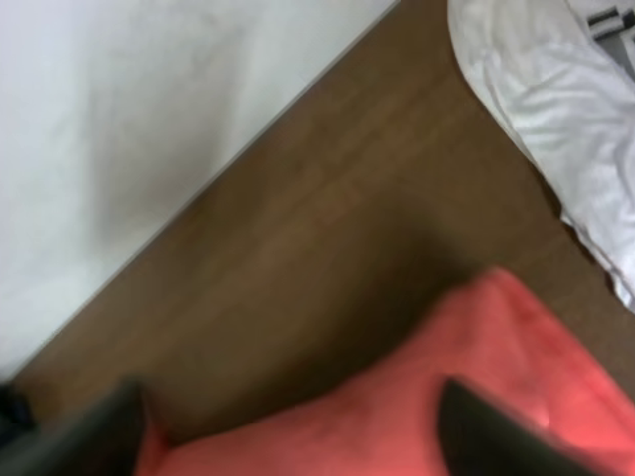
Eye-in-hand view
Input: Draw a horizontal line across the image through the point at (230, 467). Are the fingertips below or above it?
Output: above
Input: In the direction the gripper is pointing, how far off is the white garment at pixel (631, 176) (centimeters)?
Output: 23.6 cm
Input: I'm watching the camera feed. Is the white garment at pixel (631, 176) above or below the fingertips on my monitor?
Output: above
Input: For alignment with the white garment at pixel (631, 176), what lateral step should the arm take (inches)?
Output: 9.9 in right
